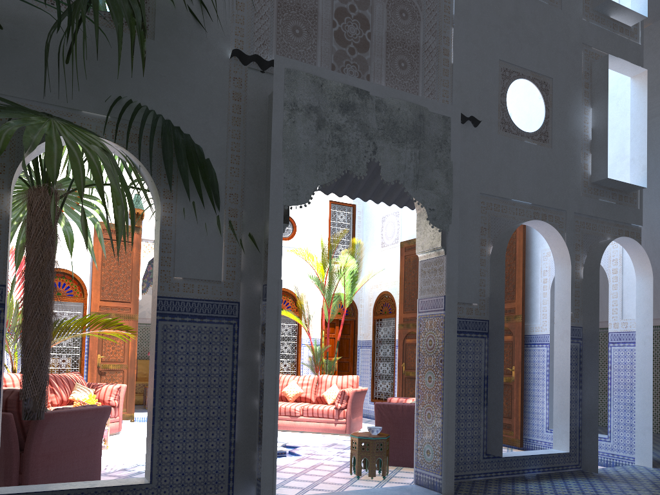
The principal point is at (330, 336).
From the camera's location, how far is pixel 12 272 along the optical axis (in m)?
6.68

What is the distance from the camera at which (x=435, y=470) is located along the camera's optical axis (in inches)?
136

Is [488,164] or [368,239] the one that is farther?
[368,239]

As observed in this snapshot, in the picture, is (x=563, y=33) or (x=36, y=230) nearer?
(x=36, y=230)

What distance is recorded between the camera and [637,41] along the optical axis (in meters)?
4.80

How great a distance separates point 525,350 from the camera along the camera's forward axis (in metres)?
5.85

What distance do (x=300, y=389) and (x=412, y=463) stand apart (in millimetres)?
2755

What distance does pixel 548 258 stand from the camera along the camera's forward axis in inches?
222

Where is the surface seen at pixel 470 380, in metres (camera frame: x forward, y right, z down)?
(3.88, 0.97, 0.30)

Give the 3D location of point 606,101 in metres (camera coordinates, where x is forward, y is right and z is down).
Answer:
(4.40, 2.16, -1.83)

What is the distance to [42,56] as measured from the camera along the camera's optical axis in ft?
8.88

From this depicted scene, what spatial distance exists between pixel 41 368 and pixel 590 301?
3.82 m

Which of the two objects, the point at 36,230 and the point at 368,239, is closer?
the point at 36,230

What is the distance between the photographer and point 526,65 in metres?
4.18

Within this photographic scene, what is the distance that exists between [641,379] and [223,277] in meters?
3.57

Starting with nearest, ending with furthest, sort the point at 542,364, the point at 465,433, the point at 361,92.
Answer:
1. the point at 361,92
2. the point at 465,433
3. the point at 542,364

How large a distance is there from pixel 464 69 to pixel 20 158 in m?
2.88

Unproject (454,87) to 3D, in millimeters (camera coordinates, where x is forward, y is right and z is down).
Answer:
(3866, 850, -1703)

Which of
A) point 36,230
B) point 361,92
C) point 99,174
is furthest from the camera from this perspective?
point 361,92

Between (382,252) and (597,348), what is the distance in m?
4.52

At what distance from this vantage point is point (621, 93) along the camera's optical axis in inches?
197

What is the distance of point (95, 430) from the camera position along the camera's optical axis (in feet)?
11.9

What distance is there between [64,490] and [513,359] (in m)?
4.51
